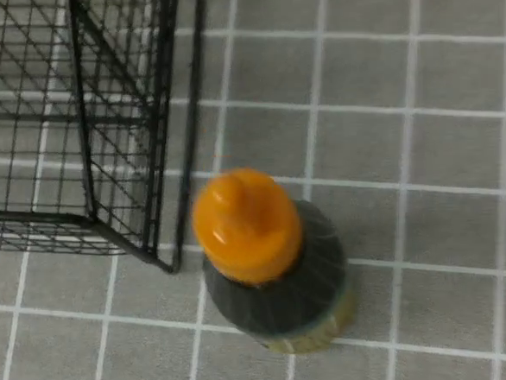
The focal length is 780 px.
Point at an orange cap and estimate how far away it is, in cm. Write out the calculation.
Position in the image: (248, 228)
Edge pixels: (203, 248), (292, 204)
Size in the image = √((292 − 203)² + (248 − 204)²) = 99 px
True size ≈ 3.0 cm
Distance = focal length × true size ÷ size in the image = 780 × 3.0 ÷ 99 = 23.6 cm
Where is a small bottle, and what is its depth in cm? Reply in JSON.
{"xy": [275, 256], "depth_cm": 23.3}
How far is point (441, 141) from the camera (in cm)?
39.0
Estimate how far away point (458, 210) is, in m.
0.382
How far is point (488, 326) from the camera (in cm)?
37.0
